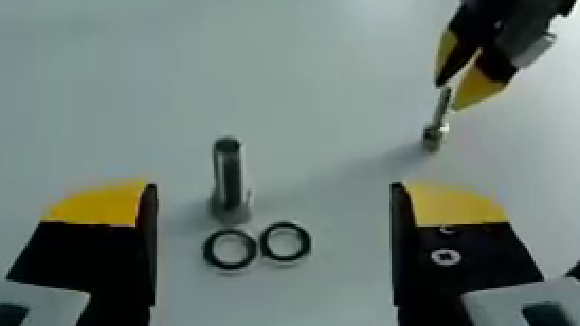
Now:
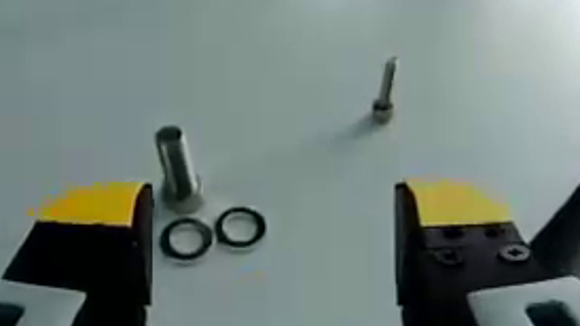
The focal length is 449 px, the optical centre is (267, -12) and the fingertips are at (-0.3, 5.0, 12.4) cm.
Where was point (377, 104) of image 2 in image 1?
[428, 130]
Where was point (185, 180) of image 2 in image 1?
[236, 192]
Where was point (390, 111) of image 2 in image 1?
[440, 138]
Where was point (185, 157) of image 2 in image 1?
[241, 170]
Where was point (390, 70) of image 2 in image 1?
[445, 98]
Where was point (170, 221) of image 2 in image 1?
[215, 231]
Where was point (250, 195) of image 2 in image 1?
[297, 212]
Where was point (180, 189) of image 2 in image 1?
[230, 200]
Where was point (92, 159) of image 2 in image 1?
[129, 158]
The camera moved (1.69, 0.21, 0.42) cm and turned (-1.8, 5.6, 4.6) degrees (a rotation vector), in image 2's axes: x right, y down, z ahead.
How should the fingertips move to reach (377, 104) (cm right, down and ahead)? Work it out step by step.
In image 1: (428, 130)
Lens distortion: too large to triangulate
Depth by eye: about 35.7 cm
Right of the camera: about 9.2 cm
Down from the camera: about 9.7 cm
From the fingertips = (right, down, depth) - fingertips = (9.2, 9.7, 35.7) - (-0.3, 5.0, 12.4) = (9.5, 4.7, 23.3) cm
Between the fingers? no
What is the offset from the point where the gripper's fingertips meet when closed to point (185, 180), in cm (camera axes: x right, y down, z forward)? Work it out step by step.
In image 1: (236, 192)
Lens distortion: too large to triangulate
Depth by eye: about 27.6 cm
Right of the camera: about -5.5 cm
Down from the camera: about 12.8 cm
From the fingertips = (right, down, depth) - fingertips = (-5.5, 12.8, 27.6) - (-0.3, 5.0, 12.4) = (-5.2, 7.8, 15.2) cm
Between the fingers? no
